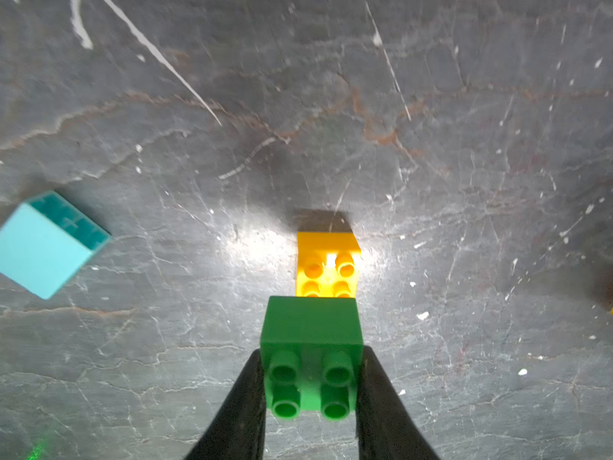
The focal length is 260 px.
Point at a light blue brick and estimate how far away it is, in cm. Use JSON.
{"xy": [48, 238], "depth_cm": 11.5}
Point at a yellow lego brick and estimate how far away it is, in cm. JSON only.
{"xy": [328, 253], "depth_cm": 12.7}
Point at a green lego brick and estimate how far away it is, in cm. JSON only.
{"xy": [310, 332], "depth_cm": 7.9}
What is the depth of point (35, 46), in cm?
10.1
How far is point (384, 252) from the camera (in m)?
0.150
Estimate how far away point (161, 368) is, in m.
0.170
